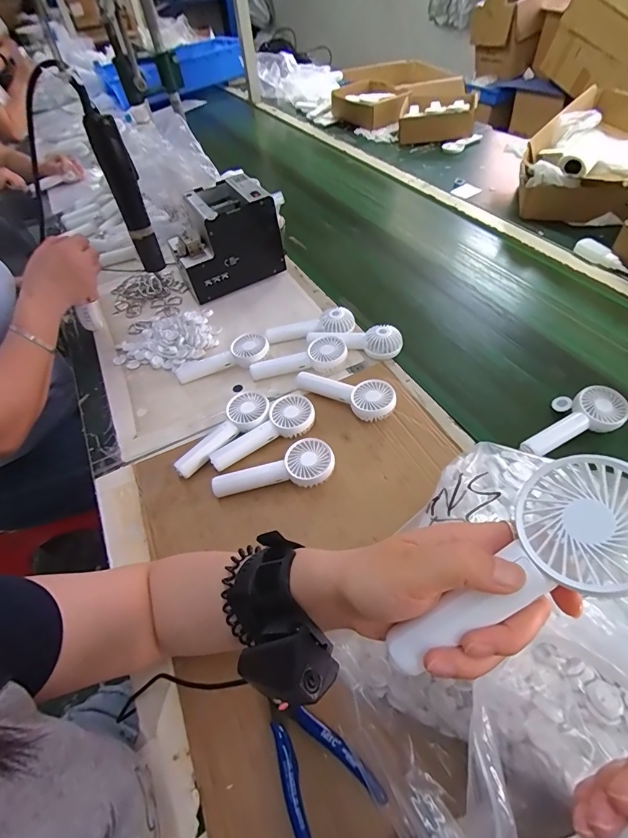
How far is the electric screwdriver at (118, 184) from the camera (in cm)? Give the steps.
Edge pixels: (73, 77), (157, 272)
Actual span parallel to the image plane ≈ 29.2 cm
Span in the image = √((157 - 73)² + (272 - 77)²) = 212 px
Focal length ≈ 400 px
Depth = focal length × actual span / span in the image = 400 × 29.2 / 212 = 55.1 cm
